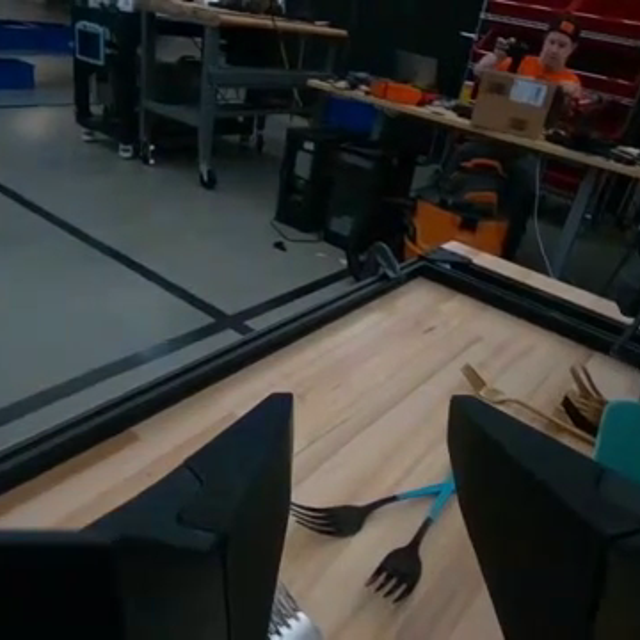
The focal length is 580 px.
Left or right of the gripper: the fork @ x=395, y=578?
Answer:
right
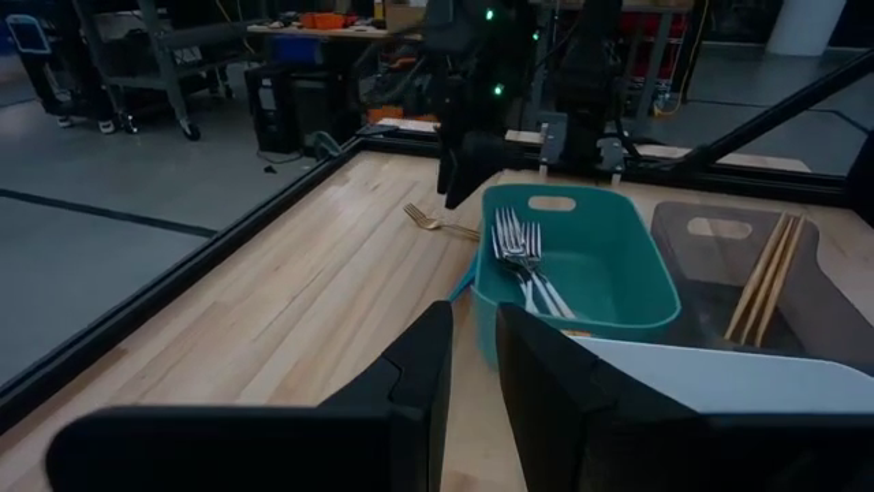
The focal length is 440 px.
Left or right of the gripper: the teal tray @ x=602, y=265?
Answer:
right
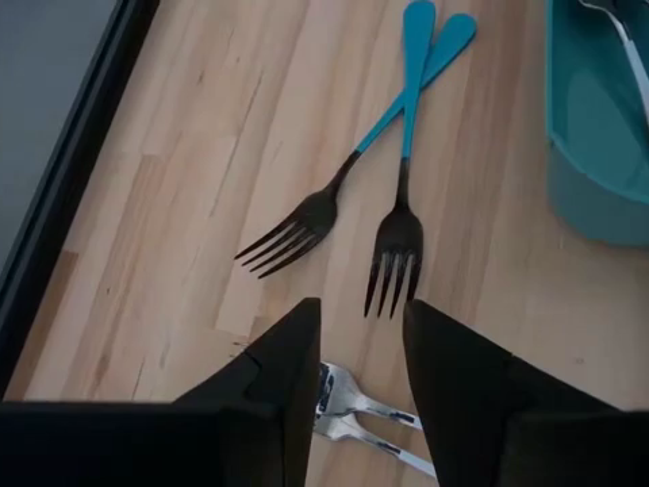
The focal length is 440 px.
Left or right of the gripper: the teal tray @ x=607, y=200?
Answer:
right
